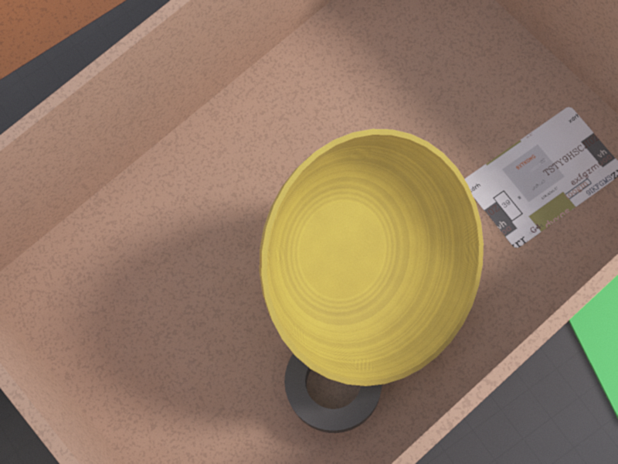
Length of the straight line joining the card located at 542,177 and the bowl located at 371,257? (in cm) Looks like 12.2 centimeters.
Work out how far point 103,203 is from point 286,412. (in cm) Around 17.4 centimeters.
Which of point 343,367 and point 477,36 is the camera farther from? Point 477,36 is the more distant one.
